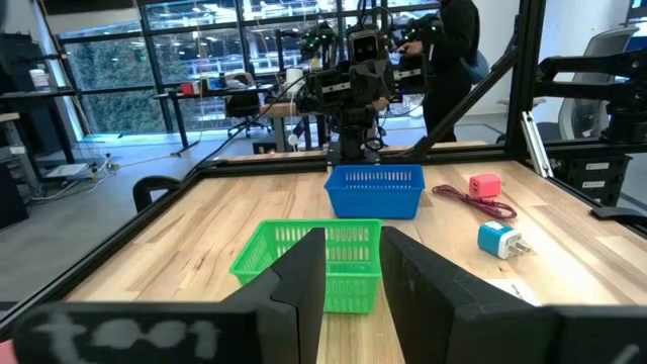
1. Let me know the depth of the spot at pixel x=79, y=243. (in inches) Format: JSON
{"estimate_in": 87.7}
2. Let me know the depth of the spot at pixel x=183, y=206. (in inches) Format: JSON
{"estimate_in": 25.1}
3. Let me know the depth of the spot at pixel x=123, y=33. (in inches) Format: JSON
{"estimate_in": 147.0}
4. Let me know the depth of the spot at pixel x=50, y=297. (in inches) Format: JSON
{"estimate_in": 15.2}
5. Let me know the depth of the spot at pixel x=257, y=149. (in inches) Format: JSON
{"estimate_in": 95.4}
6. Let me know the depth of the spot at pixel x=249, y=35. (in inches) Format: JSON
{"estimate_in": 141.6}
